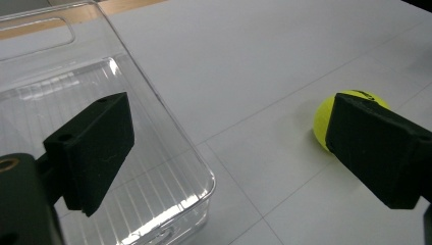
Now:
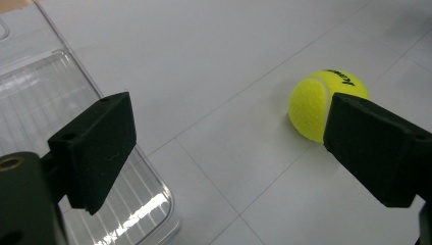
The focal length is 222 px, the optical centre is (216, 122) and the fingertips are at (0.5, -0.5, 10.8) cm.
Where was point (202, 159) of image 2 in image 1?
[229, 163]
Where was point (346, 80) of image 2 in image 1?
[371, 98]
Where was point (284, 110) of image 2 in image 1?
[308, 126]
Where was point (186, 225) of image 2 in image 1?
[212, 220]
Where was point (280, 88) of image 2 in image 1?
[305, 106]
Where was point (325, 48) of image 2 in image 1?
[348, 75]
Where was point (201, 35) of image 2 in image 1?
[234, 54]
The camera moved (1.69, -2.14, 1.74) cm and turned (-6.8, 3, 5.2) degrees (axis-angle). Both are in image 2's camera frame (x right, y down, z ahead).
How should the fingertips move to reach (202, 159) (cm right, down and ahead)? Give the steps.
Same point in image 1: (229, 163)
Lens distortion: small
With the camera's turn undone = (229, 163) rotated by (6.8, -3, -5.2) degrees = (220, 135)
Shift in y = 135 − 159 = -24 px
Pixels from centre = 135 − 122 = 13 px
Depth = (focal length × move down − pixels from centre × move ahead) / shift = (222 × (-2.14) − 13 × 1.74) / (-24) = (-475.08 − 22.62) / (-24) = -497.7 / (-24) = 20.7 cm
Right of the camera = (x − centre x) × depth / focal length = (202 − 216) × 20.7 / 222 = -1.3 cm
Down from the camera = (y − centre y) × depth / focal length = (159 − 122) × 20.7 / 222 = 3.4 cm
Offset = (right, down, depth) − fingertips = (-1.3, 3.4, 20.7) − (0.5, -0.5, 10.8) = (-1.8, 3.9, 9.9) cm
If I closed now, would that point be between the fingertips? no
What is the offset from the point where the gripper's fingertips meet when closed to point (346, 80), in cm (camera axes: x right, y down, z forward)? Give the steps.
Same point in image 1: (371, 98)
Lens distortion: small
With the camera's turn undone = (371, 98) rotated by (6.8, -3, -5.2) degrees = (354, 59)
Shift in y = 59 − 80 = -21 px
Pixels from centre = 59 − 122 = -63 px
Depth = (focal length × move down − pixels from centre × move ahead) / shift = (222 × (-2.14) − (-63) × 1.74) / (-21) = (-475.08 − (-109.62)) / (-21) = -365.46 / (-21) = 17.4 cm
Right of the camera ≈ 10.4 cm
Down from the camera ≈ -3.4 cm
Offset = (right, down, depth) − fingertips = (10.4, -3.4, 17.4) − (0.5, -0.5, 10.8) = (9.9, -2.9, 6.6) cm
If I closed now, would that point be between the fingertips? no
